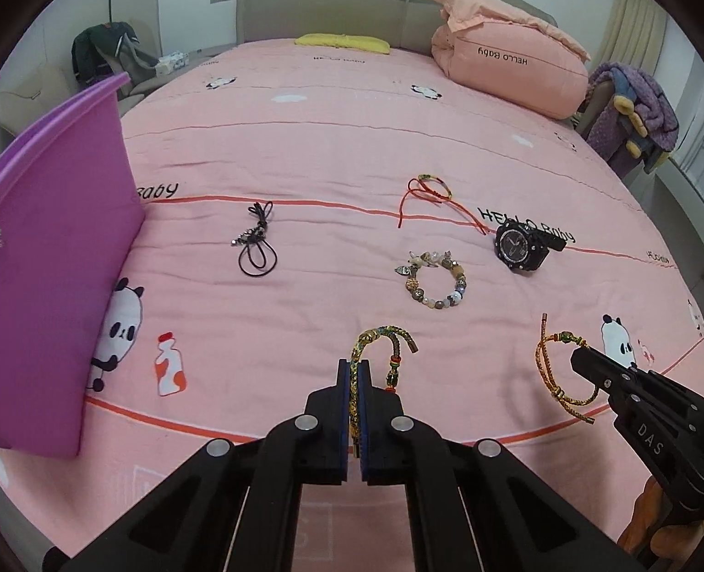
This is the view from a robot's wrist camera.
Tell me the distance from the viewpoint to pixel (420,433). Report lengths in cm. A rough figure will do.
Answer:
7 cm
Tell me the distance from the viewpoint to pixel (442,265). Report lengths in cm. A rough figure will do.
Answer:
27 cm
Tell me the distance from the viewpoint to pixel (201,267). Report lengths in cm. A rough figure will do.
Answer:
24 cm
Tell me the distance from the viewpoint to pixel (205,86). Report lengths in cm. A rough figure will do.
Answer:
57 cm
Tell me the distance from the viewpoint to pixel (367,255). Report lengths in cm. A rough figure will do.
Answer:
27 cm
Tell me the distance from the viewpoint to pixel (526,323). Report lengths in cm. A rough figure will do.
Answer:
24 cm
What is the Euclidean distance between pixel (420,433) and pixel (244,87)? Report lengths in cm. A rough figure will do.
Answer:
80 cm
